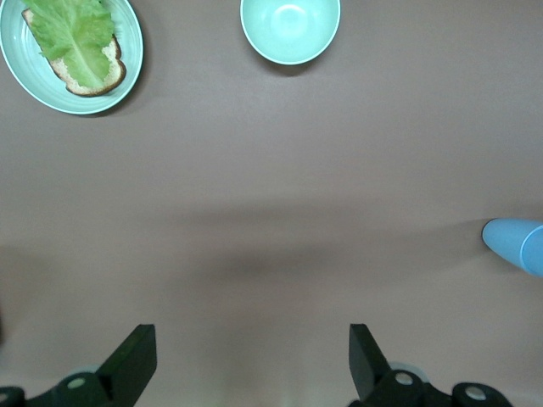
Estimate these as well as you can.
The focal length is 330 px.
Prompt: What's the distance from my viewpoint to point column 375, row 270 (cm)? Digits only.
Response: 58.1

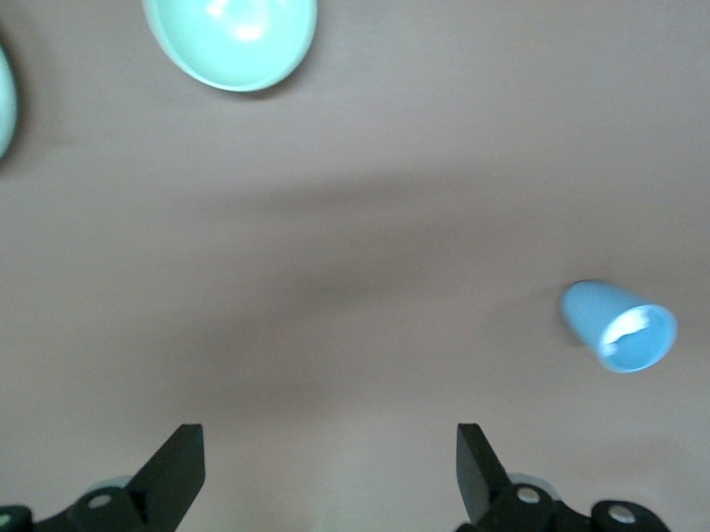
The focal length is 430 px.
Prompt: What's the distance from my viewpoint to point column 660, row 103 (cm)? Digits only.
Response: 46.2

